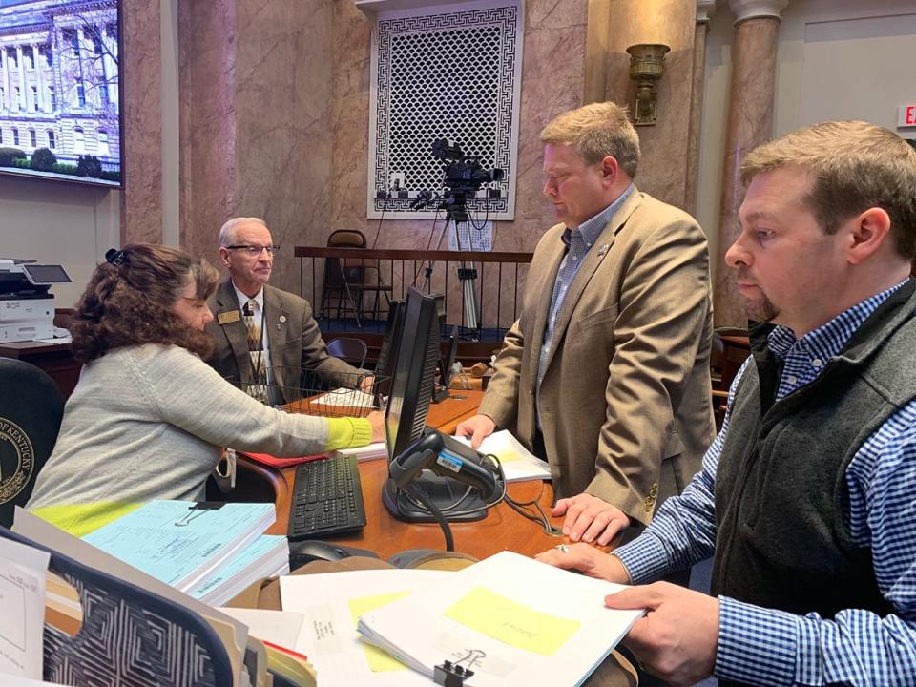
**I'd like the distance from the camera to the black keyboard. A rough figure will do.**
1.6 metres

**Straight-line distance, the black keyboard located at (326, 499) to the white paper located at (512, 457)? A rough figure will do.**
0.4 metres

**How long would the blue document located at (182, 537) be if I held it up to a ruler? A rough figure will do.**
0.3 metres

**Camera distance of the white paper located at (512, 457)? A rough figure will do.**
1.9 metres

